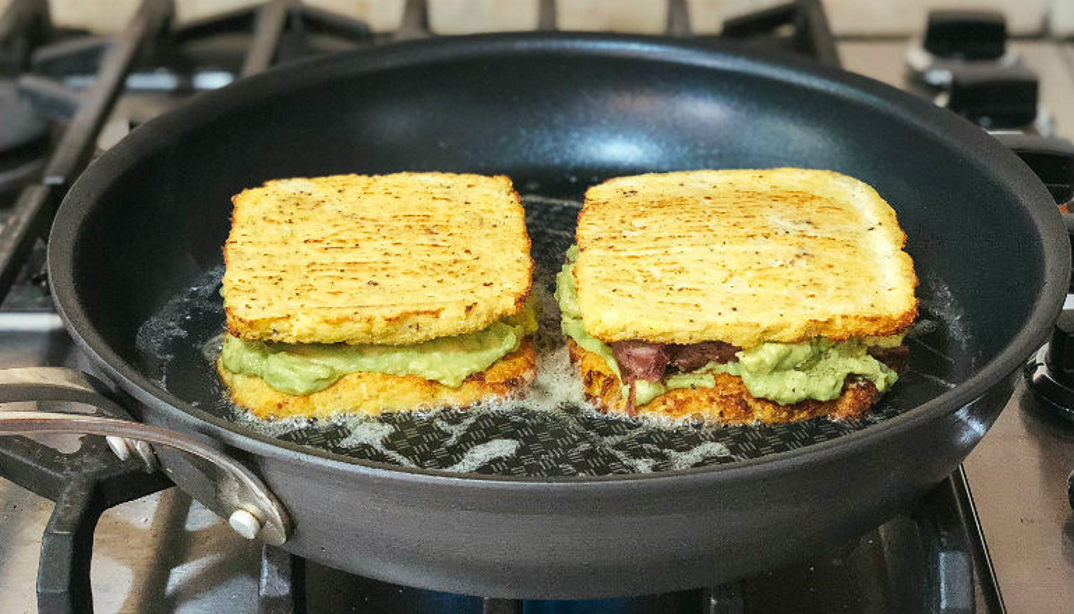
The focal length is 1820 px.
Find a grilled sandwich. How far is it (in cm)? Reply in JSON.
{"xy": [738, 295], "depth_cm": 52.1}
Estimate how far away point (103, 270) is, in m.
0.54
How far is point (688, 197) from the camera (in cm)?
57.3
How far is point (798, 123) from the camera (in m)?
0.63
